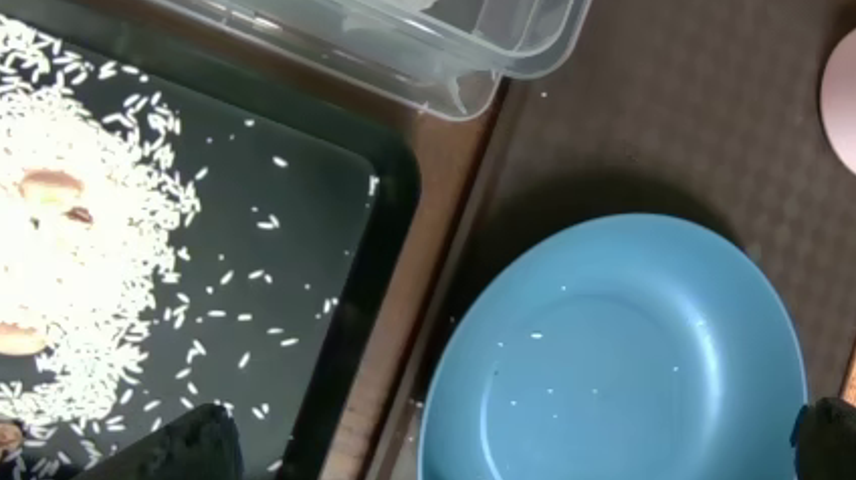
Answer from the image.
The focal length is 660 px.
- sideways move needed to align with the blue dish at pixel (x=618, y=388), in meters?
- right: 0.055 meters
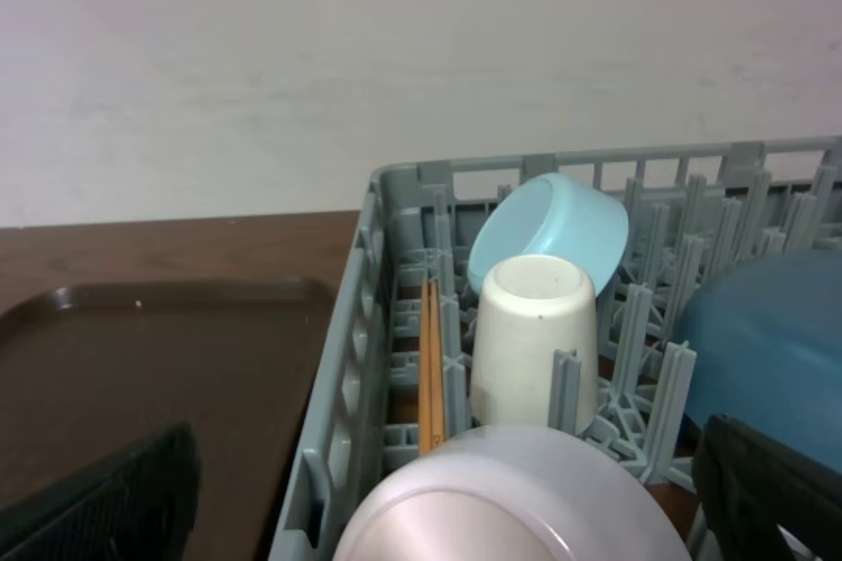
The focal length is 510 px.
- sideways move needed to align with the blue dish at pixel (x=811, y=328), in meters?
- right: 0.172 meters
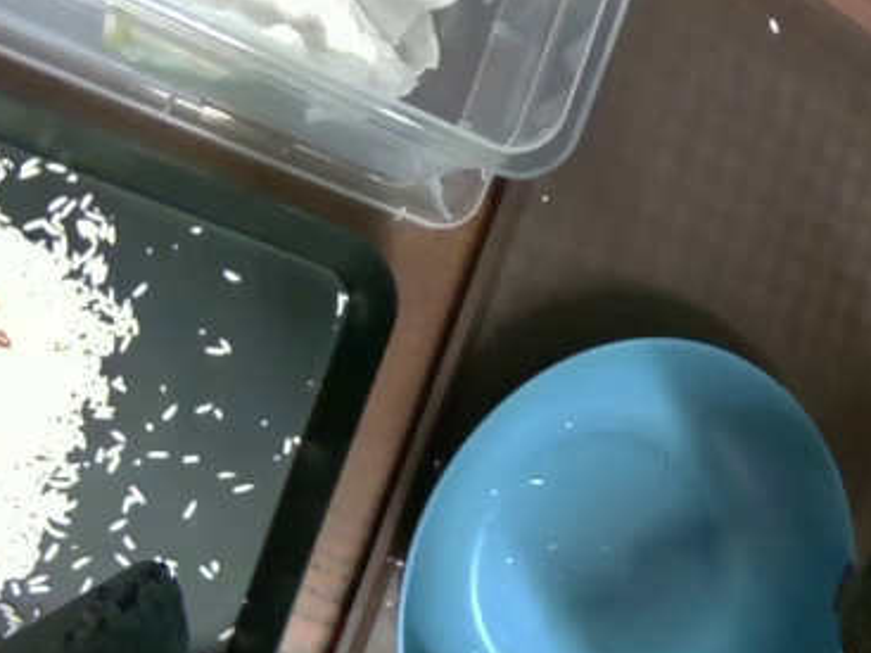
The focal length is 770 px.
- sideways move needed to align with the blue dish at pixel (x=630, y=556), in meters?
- right: 0.054 meters
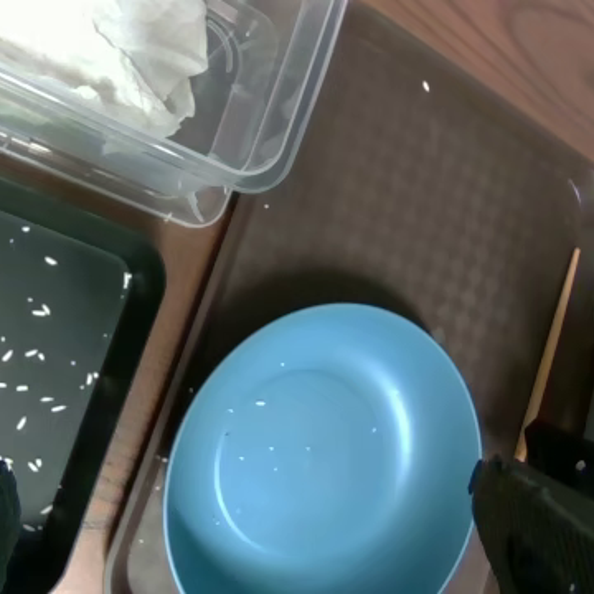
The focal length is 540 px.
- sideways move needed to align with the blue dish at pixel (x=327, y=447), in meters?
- right: 0.054 meters
